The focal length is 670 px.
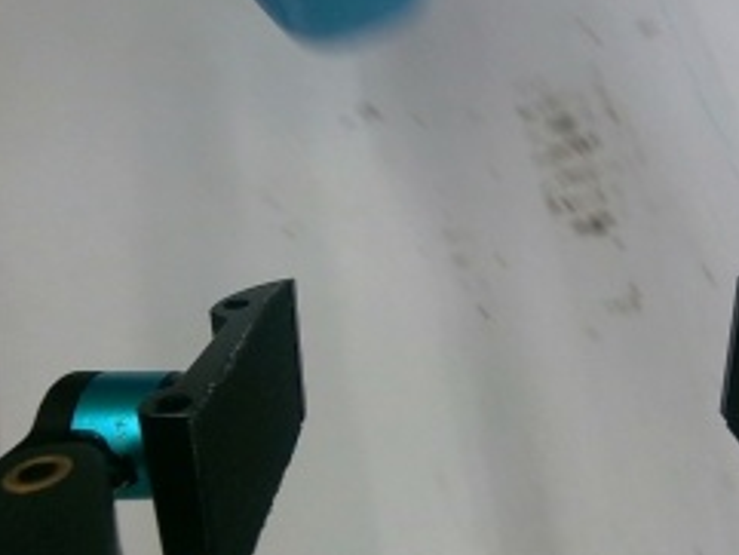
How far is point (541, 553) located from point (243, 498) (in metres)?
0.176

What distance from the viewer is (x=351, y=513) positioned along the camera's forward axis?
0.776ft

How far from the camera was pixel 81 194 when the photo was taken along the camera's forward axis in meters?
0.286

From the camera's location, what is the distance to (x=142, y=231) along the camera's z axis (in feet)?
0.910

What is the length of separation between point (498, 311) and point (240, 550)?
0.603 ft

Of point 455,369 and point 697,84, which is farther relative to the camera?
point 697,84

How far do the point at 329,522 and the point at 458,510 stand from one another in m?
0.045

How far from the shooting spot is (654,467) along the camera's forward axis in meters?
0.228

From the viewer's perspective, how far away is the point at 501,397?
0.792 feet

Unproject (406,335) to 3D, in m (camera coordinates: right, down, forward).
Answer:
(0.014, 0.022, 0.252)

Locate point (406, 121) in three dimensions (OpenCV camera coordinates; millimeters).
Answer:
(16, -65, 278)

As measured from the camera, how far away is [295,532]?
237mm

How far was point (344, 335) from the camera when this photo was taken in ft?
0.837

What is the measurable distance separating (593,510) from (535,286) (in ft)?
0.275

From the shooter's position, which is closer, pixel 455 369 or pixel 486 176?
pixel 455 369

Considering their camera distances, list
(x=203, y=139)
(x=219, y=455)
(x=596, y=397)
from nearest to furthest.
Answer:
(x=219, y=455)
(x=596, y=397)
(x=203, y=139)

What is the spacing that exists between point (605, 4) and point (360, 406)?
0.202 metres

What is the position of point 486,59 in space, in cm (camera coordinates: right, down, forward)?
(5.0, -9.3, 28.3)

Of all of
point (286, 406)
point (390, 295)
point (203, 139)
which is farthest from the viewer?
point (203, 139)

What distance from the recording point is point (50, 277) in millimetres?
276

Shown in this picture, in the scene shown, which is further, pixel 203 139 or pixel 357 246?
pixel 203 139

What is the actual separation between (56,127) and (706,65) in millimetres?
277

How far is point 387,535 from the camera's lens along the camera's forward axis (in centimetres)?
23.3
